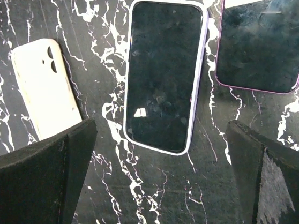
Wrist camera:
How far apart sideways are the gripper tips and the pink-edged phone @ <266, 26>, and in what direction? In inches, please. Format: JSON Use signs: + is right. Answer: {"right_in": 3.4}
If the hand keeps moving straight where it points, how far until the fingertips are level with the pink-edged phone @ <266, 26>? In inches, please. Format: JSON Answer: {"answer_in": 3.2}
